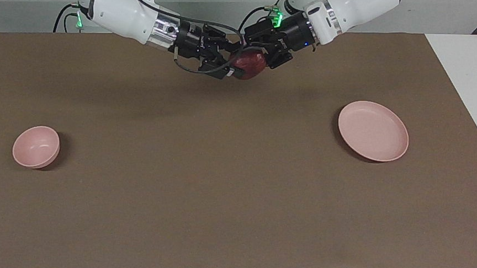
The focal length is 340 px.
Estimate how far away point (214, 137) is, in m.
0.989
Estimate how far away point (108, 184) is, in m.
0.900
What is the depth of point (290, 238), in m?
0.824
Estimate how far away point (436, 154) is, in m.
0.966
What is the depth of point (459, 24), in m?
2.107
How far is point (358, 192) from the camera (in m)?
0.893
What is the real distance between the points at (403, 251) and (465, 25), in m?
1.945
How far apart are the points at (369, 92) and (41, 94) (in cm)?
104.4
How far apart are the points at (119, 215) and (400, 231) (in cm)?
69.9
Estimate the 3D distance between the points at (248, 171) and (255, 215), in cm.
11.7
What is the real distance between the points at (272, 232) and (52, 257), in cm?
52.9
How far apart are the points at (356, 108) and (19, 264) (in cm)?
100.6
